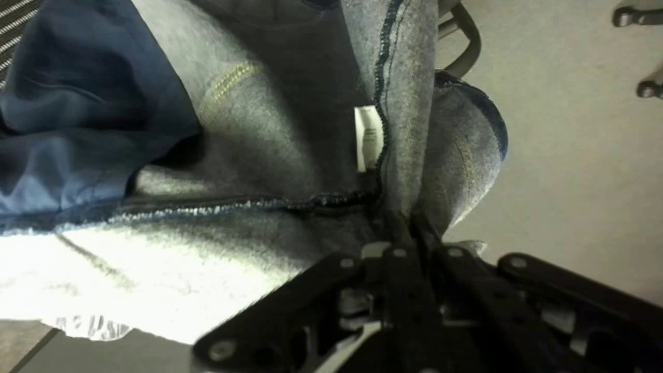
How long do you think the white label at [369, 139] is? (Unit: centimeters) around 2.9 centimeters
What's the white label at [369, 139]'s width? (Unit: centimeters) around 1.3 centimeters
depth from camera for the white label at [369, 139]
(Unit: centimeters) around 17.3 centimeters
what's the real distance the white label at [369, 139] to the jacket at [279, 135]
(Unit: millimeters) around 43 millimeters
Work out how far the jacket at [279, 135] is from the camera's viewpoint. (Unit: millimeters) around 181 millimeters
